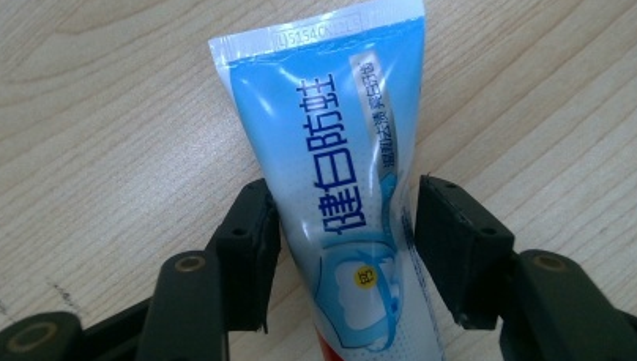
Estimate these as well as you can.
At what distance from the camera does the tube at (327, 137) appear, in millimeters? 77 millimeters
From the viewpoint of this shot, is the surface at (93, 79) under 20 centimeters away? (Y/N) Y
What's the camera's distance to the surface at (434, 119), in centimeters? 11.4 centimeters
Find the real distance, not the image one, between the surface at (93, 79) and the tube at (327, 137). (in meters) 0.086 meters
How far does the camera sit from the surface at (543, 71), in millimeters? 113 millimeters
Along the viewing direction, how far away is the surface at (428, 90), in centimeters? 11.3 centimeters
